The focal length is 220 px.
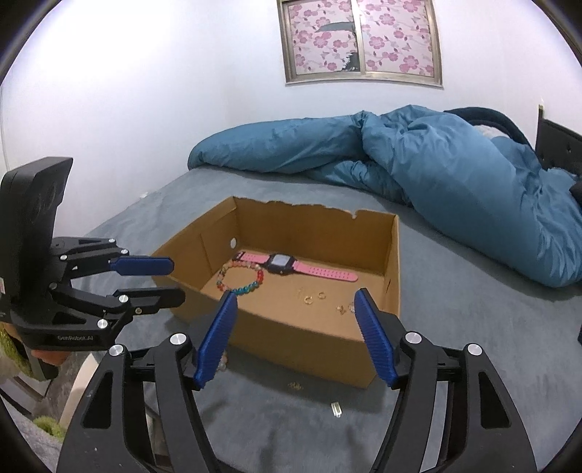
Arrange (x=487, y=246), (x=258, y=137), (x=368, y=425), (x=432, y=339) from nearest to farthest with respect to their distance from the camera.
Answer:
1. (x=368, y=425)
2. (x=432, y=339)
3. (x=487, y=246)
4. (x=258, y=137)

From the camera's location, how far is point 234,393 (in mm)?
202

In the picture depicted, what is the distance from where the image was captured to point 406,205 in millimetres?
578

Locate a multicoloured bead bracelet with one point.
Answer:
(242,278)

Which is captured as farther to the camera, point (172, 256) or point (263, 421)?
point (172, 256)

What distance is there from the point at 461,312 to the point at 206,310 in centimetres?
36.2

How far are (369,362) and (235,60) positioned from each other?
8.063ft

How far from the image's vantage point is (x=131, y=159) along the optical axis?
116.3cm

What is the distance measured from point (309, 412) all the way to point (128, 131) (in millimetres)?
1735

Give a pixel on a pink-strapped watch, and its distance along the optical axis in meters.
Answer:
(287, 264), 0.374 meters

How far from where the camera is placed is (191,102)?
4.888ft

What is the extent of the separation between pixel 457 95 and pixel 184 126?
225.8 cm

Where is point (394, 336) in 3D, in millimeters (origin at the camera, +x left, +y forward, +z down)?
(-39, 78, 39)

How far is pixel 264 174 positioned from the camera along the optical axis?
843 mm

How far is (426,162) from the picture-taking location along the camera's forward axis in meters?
0.377

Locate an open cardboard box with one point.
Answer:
(302, 338)

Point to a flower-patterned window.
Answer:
(360, 40)

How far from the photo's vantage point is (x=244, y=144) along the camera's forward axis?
2.563ft

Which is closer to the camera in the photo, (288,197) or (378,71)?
(288,197)

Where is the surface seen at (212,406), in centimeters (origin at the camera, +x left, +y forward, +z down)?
(9.5, 18.4, 18.6)

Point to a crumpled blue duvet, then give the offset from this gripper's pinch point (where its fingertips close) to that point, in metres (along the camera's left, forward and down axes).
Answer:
(418, 164), offset (-0.250, 0.265, -0.193)

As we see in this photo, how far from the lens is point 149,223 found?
0.542 metres
